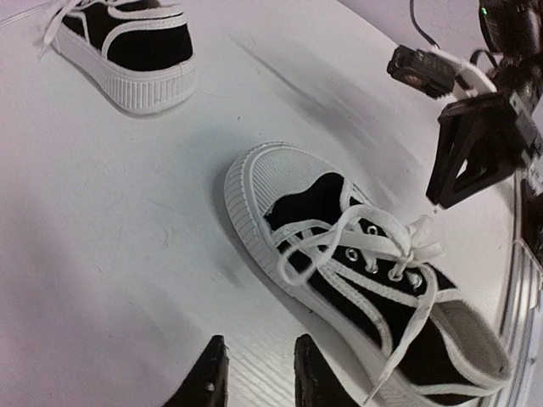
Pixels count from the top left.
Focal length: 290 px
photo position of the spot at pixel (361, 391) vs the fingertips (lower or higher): lower
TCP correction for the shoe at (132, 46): left: 0.096 metres, then up: 0.111 metres
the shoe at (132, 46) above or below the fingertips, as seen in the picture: above
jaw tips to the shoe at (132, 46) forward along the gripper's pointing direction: 0.143 metres
